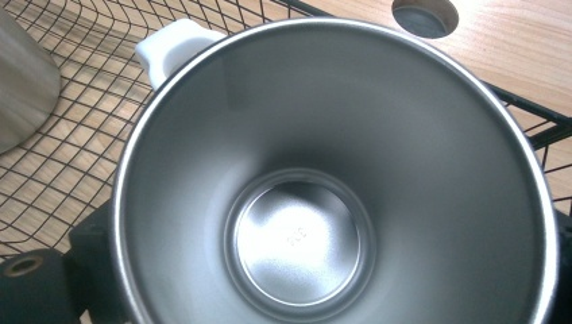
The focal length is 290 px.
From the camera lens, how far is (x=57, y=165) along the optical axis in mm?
166

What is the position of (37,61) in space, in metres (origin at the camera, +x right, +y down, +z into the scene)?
(-0.140, -0.057, 0.165)

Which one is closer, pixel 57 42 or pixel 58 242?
pixel 58 242

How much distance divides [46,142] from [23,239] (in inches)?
2.18

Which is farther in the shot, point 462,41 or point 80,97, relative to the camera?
point 462,41

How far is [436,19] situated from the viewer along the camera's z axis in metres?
0.224

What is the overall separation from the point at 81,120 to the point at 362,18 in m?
0.202

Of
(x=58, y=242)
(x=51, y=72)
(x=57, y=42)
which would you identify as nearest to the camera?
(x=58, y=242)

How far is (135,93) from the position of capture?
0.184m

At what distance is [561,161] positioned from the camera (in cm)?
17.7

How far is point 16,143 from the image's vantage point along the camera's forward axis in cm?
16.4

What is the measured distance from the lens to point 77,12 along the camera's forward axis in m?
0.206

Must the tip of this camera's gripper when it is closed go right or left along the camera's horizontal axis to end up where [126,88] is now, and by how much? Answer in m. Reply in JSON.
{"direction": "left", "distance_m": 0.110}

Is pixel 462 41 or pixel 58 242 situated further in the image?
pixel 462 41

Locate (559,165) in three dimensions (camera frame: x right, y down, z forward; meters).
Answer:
(0.166, 0.002, 0.176)

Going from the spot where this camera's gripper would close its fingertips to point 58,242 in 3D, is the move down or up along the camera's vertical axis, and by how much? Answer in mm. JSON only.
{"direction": "down", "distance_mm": 33}

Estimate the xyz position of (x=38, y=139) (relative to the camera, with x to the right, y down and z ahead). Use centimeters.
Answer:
(-14.5, -1.4, 17.1)

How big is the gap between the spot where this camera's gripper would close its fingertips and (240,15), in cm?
14.0

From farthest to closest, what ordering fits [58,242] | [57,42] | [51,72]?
[57,42]
[51,72]
[58,242]

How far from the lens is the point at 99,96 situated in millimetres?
182

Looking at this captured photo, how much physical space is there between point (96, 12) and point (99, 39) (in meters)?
0.026

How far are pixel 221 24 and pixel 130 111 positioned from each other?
89 mm

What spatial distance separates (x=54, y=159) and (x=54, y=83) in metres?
0.048

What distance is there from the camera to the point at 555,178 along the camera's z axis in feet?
0.566

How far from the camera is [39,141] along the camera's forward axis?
17.0 centimetres

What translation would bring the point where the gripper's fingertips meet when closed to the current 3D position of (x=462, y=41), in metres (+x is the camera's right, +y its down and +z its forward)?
(0.119, -0.096, 0.098)
